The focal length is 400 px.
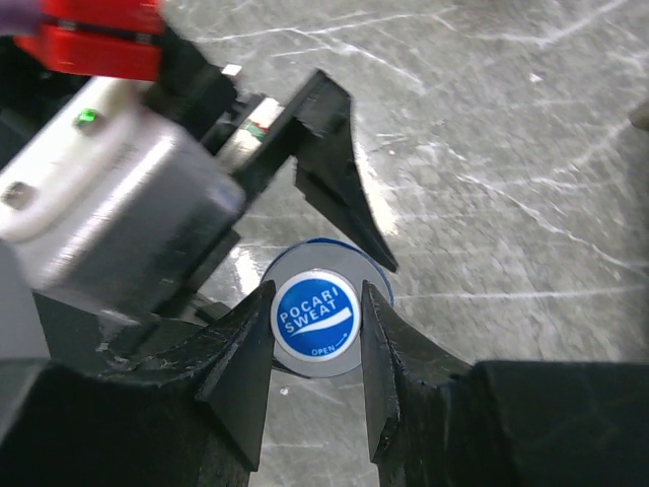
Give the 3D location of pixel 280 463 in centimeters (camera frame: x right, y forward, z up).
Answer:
(-4.6, 34.8, -19.5)

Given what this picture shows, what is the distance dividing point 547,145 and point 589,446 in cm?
40.8

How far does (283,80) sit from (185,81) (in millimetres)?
355

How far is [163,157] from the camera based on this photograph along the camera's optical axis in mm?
77

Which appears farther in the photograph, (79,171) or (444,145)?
(444,145)

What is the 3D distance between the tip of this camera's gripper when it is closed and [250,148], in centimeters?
5.7

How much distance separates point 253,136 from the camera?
141mm

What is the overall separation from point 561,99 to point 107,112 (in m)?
0.420

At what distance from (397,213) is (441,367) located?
31.2 cm

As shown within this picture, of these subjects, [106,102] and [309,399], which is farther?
[309,399]

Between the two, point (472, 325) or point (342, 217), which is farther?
point (472, 325)

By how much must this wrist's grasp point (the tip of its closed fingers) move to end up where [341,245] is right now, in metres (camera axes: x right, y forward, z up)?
(0.009, 0.028, 0.017)

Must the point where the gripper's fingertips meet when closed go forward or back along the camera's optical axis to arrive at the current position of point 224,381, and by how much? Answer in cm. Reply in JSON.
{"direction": "back", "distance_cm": 7.0}

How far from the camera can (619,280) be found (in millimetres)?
351

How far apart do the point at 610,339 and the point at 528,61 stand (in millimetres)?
273

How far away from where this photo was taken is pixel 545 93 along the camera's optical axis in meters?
0.386

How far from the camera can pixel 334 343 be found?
0.126m

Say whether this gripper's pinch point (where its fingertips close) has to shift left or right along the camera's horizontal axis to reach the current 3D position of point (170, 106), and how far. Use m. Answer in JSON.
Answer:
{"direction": "left", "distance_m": 0.028}

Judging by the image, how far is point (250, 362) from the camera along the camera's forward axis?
0.102 m

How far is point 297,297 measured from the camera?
0.128 metres

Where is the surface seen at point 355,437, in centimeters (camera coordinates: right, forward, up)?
(2.0, 34.7, -17.1)

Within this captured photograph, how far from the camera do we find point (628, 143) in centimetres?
37.1

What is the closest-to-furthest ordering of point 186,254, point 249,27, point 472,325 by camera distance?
point 186,254 → point 472,325 → point 249,27

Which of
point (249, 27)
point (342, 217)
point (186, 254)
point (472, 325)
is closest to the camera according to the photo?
point (186, 254)

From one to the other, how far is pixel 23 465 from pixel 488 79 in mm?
440

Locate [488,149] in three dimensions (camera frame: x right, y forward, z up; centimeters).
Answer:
(15.0, 38.1, 8.8)

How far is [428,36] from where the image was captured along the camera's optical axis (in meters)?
0.406
